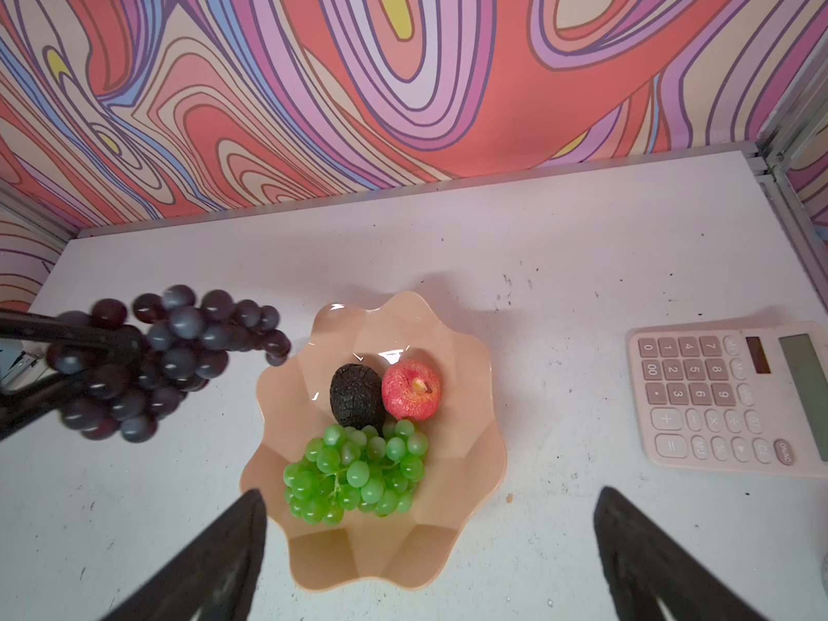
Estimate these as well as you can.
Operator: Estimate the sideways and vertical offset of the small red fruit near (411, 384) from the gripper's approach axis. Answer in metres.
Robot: You'd move 0.021 m left and 0.128 m down.
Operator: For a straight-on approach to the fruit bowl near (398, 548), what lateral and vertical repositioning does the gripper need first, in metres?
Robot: Translate 0.030 m left and 0.220 m down.
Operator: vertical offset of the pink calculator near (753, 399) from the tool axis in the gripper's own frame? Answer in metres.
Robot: It's 0.122 m down in the gripper's frame.
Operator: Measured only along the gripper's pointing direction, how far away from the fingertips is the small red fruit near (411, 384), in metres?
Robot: 0.216 m.
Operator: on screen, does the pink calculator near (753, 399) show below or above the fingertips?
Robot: The pink calculator near (753, 399) appears above the fingertips in the image.
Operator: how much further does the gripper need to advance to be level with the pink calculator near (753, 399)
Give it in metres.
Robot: The pink calculator near (753, 399): 0.190 m.
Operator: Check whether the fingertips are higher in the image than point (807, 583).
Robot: Yes.
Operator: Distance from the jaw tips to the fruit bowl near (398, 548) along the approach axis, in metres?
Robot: About 0.122 m.
